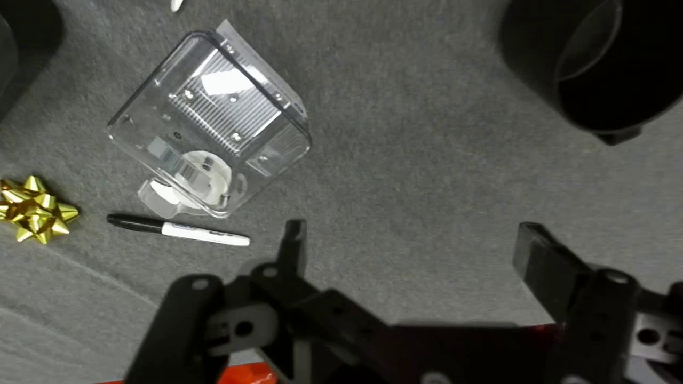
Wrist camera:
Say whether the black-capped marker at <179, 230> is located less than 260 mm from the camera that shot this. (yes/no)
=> No.
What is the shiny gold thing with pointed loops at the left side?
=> It is a shiny gold gift bow.
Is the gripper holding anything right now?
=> Nothing, its jaws are open
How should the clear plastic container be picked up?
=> Grip it gently by its sides or rim so the clear plastic doesn't crack or slip.
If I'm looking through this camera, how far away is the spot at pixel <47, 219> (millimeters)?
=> 361 mm.
